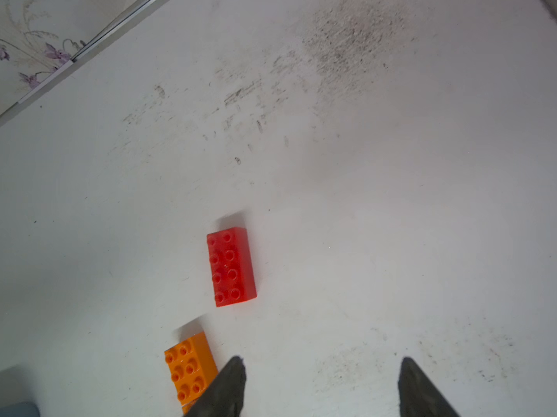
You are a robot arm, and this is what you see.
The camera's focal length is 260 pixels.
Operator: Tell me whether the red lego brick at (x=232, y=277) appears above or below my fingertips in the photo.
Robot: Above
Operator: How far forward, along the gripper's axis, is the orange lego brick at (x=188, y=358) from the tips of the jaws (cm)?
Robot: Roughly 10.0 cm
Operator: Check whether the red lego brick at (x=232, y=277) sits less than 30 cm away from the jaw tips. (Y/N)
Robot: Y
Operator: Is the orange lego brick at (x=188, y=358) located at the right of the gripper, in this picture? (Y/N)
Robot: N
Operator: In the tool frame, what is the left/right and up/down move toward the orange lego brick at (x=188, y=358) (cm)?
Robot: Left by 11.9 cm and down by 12.3 cm
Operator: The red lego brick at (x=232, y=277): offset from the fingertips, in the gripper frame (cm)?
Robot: Left by 7.7 cm, down by 5.8 cm and forward by 12.8 cm
